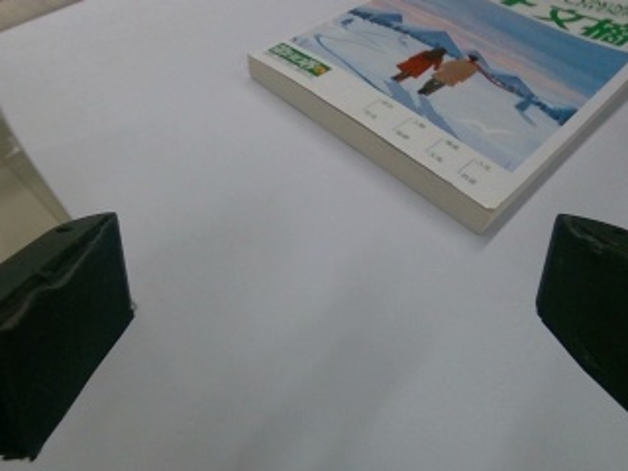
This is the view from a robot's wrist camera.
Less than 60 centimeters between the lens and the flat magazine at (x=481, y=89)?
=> yep
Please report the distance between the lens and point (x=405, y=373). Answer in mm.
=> 177
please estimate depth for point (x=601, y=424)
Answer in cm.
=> 16.8
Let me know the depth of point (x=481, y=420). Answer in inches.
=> 6.6
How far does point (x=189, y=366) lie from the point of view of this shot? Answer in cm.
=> 17.6
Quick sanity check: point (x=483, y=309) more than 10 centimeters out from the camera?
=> yep
